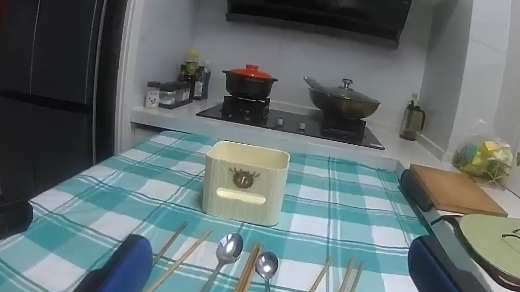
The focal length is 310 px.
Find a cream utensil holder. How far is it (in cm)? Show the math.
Position in the image: (243, 183)
Endpoints: (204, 175), (284, 190)
Apparent size = sqrt((284 - 204)^2 + (190 - 175)^2) = 81 px
True size: about 15.6 cm
Depth = focal length * true size / apparent size = 310 * 15.6 / 81 = 59.7 cm
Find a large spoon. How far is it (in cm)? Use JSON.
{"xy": [229, 249], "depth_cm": 48.0}
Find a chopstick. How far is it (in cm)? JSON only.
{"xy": [327, 263], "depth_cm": 50.9}
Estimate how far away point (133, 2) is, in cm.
95.7
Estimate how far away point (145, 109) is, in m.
1.145
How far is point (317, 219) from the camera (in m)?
0.664
